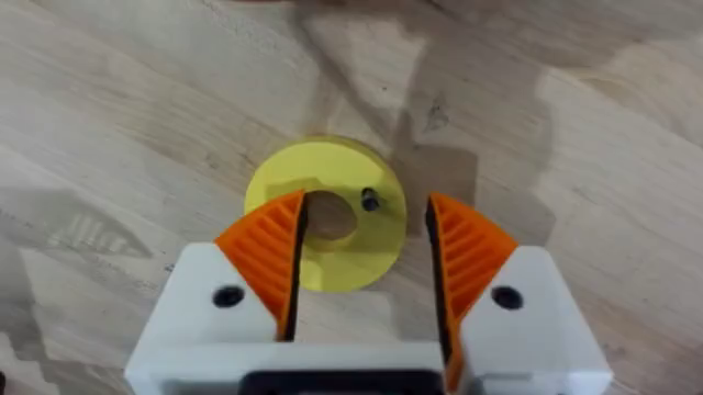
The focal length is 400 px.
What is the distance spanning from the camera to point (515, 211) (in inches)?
8.93

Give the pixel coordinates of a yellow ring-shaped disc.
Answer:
[324, 229]

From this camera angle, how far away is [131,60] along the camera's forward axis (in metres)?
0.224

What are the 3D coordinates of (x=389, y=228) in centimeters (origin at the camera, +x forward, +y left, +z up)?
(22.2, -1.8, -2.0)

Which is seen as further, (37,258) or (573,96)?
(37,258)

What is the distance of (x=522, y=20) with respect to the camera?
7.69 inches

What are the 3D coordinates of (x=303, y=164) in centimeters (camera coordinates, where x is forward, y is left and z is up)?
(21.5, 2.8, 1.5)

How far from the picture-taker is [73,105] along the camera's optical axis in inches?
9.31

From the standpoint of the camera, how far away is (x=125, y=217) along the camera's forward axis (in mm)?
258

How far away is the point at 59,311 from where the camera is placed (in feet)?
0.955

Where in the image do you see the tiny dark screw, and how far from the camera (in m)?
(370, 200), 0.213 m

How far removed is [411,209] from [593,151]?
0.101 meters

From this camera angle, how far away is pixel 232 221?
9.84 inches

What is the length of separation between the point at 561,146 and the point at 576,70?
0.039 metres

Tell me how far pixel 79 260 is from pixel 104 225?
37 mm

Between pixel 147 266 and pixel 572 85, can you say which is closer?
pixel 572 85

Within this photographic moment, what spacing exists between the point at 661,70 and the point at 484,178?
0.320 ft

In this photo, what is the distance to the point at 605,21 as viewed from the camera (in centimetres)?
19.2

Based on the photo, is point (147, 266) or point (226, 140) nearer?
point (226, 140)
